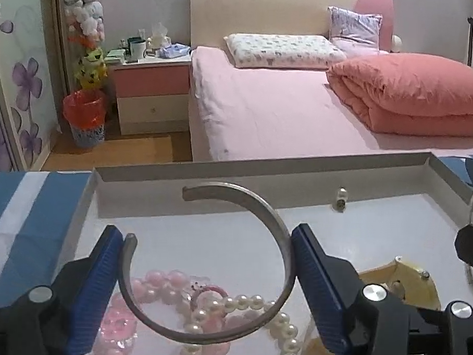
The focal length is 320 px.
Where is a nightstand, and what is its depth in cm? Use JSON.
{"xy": [152, 88], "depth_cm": 180.8}
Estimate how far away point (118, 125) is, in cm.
202.3
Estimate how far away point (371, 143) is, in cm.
100.7
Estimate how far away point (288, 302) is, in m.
0.181
